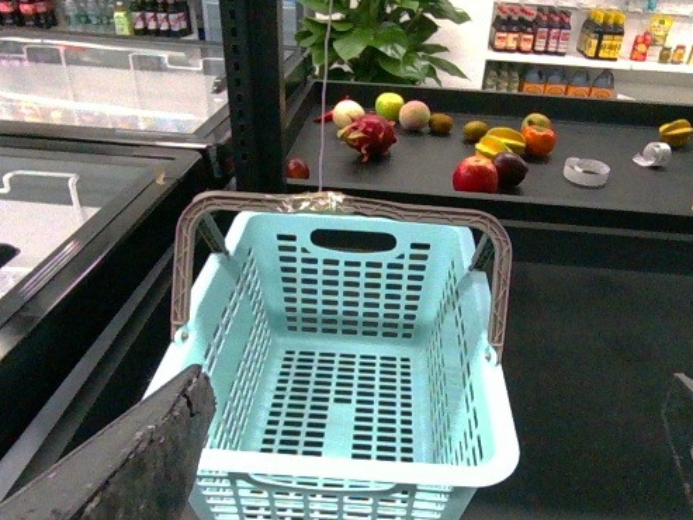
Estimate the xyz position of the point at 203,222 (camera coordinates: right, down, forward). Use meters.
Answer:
(-0.132, -0.034, 0.530)

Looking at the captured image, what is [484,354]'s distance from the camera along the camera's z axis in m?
0.484

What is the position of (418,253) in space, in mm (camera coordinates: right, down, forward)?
(92, -8, 717)

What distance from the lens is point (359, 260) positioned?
0.731 meters

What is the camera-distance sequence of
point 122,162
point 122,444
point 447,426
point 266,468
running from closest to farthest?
1. point 122,444
2. point 266,468
3. point 447,426
4. point 122,162

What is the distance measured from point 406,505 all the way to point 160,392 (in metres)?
0.385

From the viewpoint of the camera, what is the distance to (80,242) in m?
0.720

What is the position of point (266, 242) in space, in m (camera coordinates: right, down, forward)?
(-0.100, -0.022, 0.715)

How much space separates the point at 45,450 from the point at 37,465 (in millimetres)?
18

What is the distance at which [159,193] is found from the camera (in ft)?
2.786

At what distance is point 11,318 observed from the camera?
583mm

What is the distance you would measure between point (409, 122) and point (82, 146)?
852mm

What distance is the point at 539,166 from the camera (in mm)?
1404

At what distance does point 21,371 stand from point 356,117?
3.578 ft

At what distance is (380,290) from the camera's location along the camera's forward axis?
749 millimetres

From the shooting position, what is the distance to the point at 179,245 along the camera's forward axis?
0.488 m

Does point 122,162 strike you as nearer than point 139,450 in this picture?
No

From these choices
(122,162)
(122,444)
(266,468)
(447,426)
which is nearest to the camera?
(122,444)

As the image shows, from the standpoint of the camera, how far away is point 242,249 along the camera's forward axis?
0.662 meters

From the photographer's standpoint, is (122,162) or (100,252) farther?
(122,162)

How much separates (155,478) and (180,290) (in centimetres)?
41.7

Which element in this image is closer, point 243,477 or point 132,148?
point 243,477

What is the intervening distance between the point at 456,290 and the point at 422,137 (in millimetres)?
993
